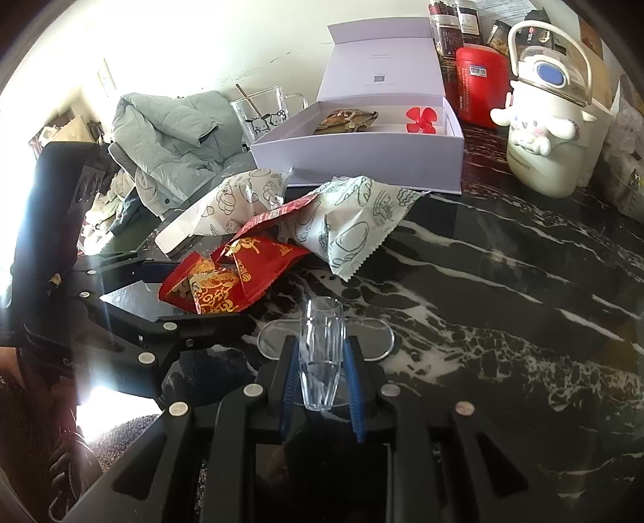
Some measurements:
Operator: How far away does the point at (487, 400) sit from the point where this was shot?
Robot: 9.6 cm
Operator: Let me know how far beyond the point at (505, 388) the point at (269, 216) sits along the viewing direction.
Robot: 7.7 cm
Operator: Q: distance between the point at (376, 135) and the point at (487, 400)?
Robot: 21.7 cm
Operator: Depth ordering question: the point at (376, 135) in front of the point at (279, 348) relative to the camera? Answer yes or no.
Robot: no
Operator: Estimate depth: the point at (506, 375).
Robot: 10.0 cm
